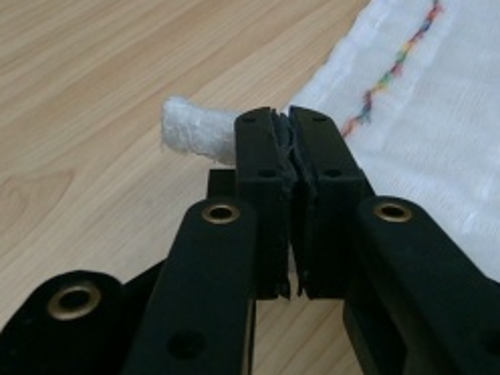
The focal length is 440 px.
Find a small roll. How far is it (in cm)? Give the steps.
Location: (194, 130)
Endpoints: (193, 154), (204, 109)
Apparent size = sqrt((204 - 193)**2 + (154 - 109)**2) = 46 px
Physical size ~ 1.4 cm
Depth = focal length * physical size / apparent size = 440 * 1.4 / 46 = 13.4 cm
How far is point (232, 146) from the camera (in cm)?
12.9
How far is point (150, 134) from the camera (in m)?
0.192
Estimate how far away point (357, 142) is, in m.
0.192
